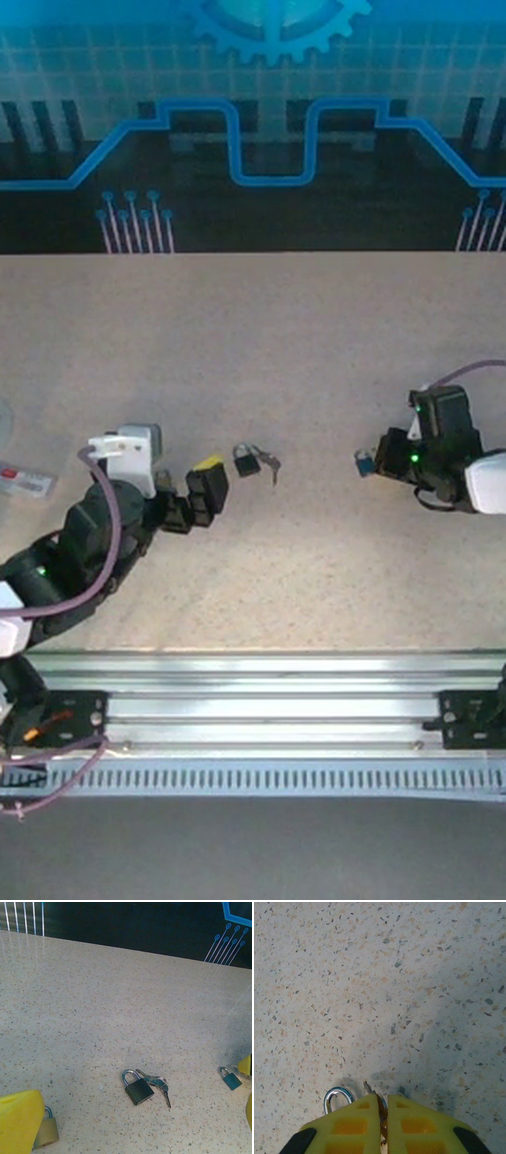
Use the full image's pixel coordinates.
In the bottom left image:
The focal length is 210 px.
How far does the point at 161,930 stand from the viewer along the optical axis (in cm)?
57.6

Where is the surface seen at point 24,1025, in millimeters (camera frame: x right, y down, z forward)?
(-155, -4, 324)

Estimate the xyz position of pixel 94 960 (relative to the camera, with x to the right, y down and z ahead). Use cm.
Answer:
(-7.6, -16.6, 50.6)

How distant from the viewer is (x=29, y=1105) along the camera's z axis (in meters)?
0.087

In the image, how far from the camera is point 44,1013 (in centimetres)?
35.0

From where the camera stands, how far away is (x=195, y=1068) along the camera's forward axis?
0.345 metres

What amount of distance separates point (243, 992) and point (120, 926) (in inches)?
16.17

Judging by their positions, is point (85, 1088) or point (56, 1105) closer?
point (56, 1105)

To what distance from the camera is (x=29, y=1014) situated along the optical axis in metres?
0.340

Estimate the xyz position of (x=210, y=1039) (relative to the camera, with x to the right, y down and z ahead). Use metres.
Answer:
(0.173, 0.023, 0.408)

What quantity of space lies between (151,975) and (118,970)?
8.9 centimetres

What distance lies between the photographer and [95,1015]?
14.78 inches

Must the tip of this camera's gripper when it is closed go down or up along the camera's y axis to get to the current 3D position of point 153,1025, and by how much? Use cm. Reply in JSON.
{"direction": "up", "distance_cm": 4.0}

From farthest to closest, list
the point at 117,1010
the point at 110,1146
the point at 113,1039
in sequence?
the point at 117,1010
the point at 113,1039
the point at 110,1146

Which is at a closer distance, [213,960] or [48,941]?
[48,941]

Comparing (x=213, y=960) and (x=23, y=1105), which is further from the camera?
(x=213, y=960)

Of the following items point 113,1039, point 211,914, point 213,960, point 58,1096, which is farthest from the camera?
point 213,960

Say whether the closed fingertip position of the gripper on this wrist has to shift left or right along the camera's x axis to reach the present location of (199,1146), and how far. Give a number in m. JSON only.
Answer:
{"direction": "right", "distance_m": 0.087}

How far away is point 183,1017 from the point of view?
436mm

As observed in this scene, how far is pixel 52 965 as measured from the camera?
44.7 centimetres

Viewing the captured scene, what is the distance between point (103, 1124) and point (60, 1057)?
0.367 feet

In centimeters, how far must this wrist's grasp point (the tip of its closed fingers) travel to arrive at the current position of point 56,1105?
19.5

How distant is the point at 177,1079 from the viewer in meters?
0.322

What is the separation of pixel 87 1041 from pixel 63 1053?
0.041m

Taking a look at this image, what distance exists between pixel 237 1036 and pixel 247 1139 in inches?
8.99

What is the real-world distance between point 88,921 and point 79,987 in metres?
0.212

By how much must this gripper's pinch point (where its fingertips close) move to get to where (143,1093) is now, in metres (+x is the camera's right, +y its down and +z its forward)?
(0.016, 0.055, 0.184)
